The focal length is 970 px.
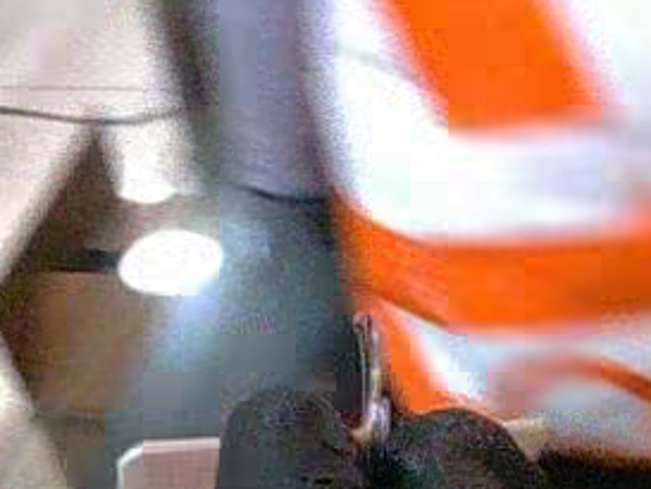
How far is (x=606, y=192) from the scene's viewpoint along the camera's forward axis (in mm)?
234

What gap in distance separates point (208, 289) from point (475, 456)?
36.6 cm

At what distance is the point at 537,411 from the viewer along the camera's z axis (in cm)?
28.0

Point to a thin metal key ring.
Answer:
(368, 370)

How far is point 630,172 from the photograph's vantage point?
0.23 metres

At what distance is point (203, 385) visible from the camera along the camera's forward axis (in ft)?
1.29

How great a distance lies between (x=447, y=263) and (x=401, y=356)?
1.91 inches

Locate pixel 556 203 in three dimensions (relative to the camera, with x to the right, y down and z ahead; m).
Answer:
(0.057, -0.009, 0.243)

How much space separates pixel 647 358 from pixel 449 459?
0.626 ft

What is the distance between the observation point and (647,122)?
22.1 centimetres

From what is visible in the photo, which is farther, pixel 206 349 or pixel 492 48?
pixel 206 349

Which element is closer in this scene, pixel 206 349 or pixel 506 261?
pixel 506 261

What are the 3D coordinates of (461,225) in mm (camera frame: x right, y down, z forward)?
(36, -5, 263)

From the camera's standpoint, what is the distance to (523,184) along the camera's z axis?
9.66 inches

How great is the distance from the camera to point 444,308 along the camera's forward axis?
0.28m

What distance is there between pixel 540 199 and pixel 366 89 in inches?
2.33

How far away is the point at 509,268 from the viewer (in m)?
0.26
